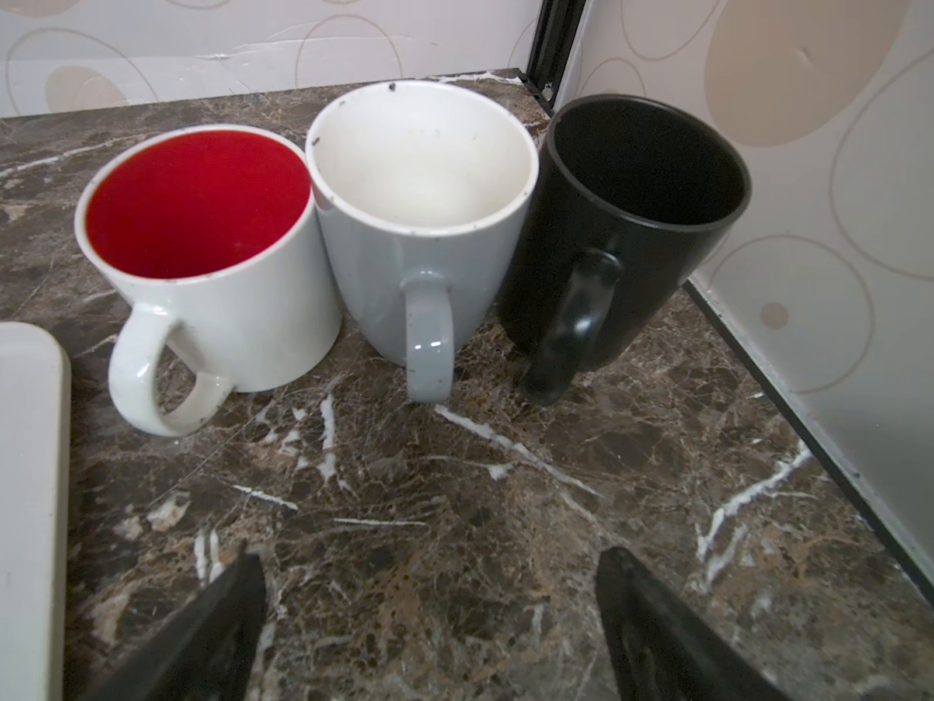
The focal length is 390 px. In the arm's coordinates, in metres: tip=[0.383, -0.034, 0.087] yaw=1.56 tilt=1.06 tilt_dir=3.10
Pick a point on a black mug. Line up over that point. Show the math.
Black mug: at (642, 188)
Spot straight below the gripper: (419, 595)
Gap right in the picture ≈ 0.105 m
Gap up in the picture ≈ 0.159 m
Picture right, in the arm's axes = (cos(yaw), sin(yaw)) = (cos(1.56), sin(1.56)) = (0.011, 1.000)
Picture up, in the arm's axes = (-sin(yaw), cos(yaw)) = (-1.000, 0.011)
Move = gap right * picture right + gap up * picture up = 0.105 * (0.011, 1.000) + 0.159 * (-1.000, 0.011) = (-0.158, 0.107) m
Target = tip + move = (0.383, -0.034) + (-0.158, 0.107) = (0.225, 0.073) m
Distance to move = sqrt((-0.158)^2 + 0.107^2) = 0.191 m
Lined up before the move (within 0.02 m)? 0.191 >= 0.02, so no
